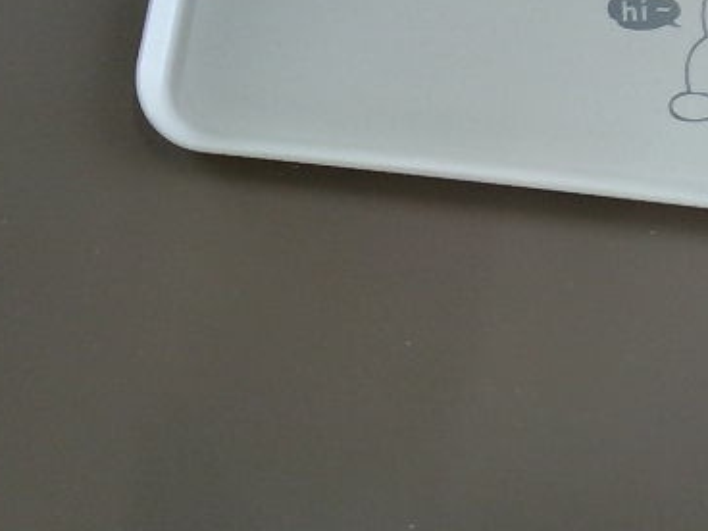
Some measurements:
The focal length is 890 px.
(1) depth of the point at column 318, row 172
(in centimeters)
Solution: 36.7 centimeters
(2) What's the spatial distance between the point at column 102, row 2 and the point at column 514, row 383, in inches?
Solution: 9.5 inches
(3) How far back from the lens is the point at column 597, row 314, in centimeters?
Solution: 33.7 centimeters
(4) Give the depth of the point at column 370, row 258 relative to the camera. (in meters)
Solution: 0.358 meters
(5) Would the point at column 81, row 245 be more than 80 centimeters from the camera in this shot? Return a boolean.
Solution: False
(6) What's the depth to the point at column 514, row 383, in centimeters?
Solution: 34.1 centimeters
